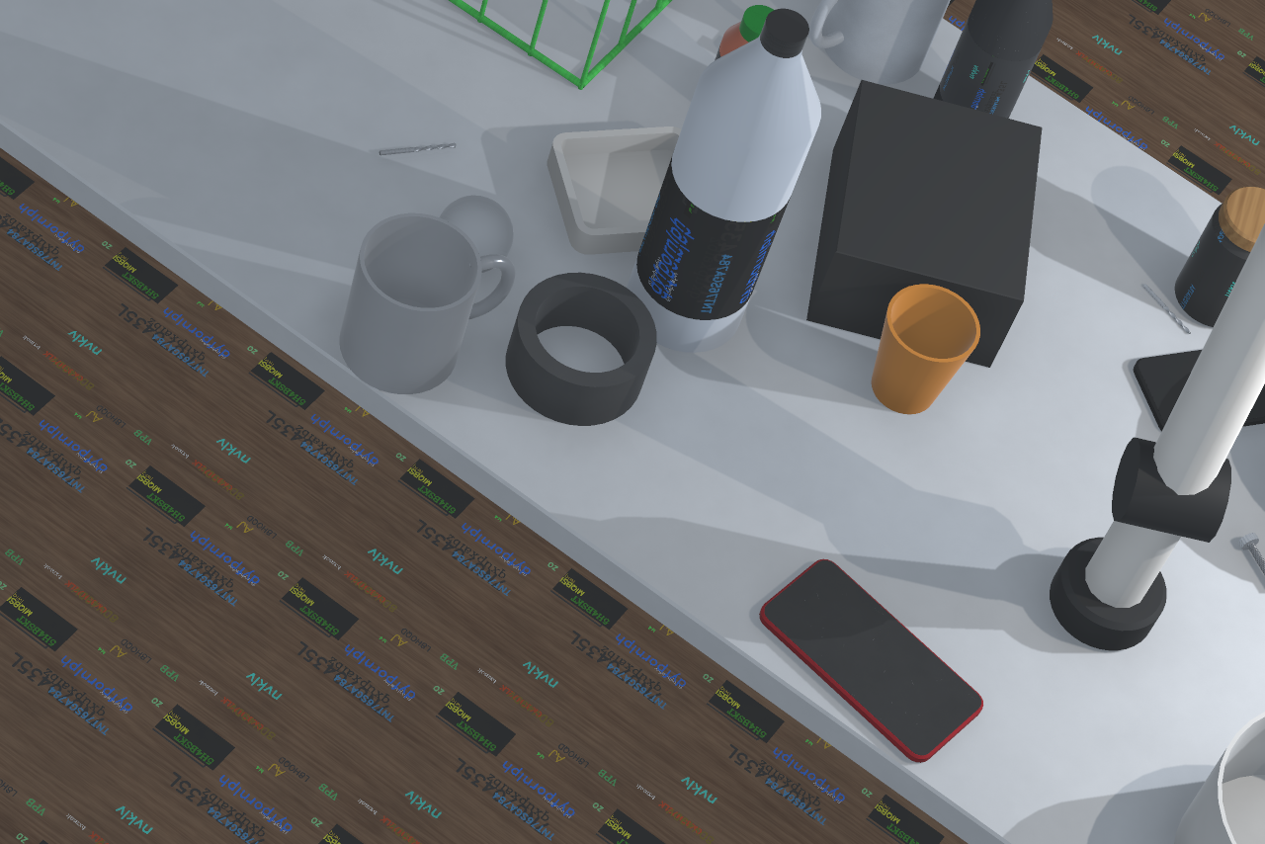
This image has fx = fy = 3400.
Measured in 3D, the distance from the box at (925, 212) to the tray at (610, 184) is 24 cm.
Measured in 3D, the distance from the bottle at (727, 187) to the surface at (872, 247) is 18 cm.
Measured in 3D, the distance from the surface at (594, 294) to the surface at (461, 278) is 10 cm.
Measured in 3D, the distance from the surface at (1002, 22) to the surface at (562, 190) is 35 cm.
Measured in 3D, the distance from the surface at (924, 621) to the surface at (1219, 355) is 32 cm.
